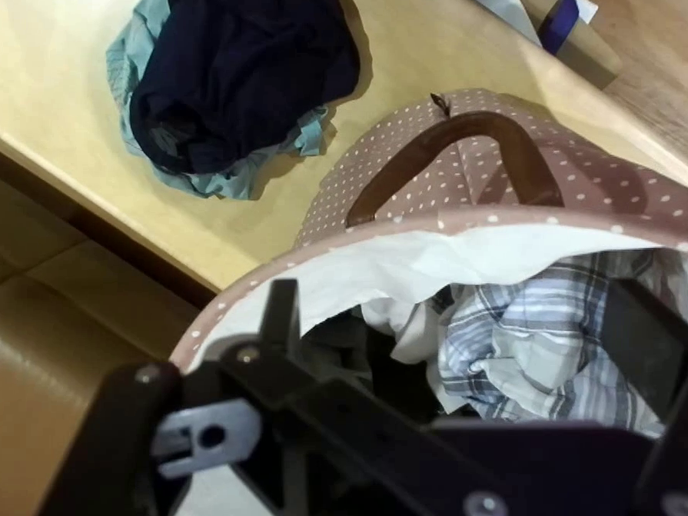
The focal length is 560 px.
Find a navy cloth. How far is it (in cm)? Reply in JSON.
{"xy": [254, 69], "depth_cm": 56.3}
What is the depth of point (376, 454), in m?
0.081
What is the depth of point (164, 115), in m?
0.562
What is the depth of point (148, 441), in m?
0.091
